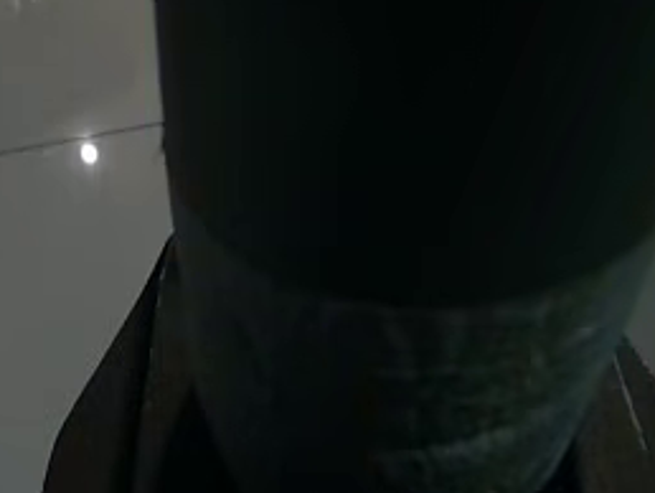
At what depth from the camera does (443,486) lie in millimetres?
63

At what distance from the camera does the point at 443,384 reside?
0.184ft

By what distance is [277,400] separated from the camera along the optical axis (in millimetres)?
59

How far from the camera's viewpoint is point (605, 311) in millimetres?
58

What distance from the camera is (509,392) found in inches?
2.28

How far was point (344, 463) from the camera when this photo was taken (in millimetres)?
61

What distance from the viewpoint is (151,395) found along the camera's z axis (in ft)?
0.237

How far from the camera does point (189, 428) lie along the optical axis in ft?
0.228

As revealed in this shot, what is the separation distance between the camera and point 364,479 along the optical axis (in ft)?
0.203
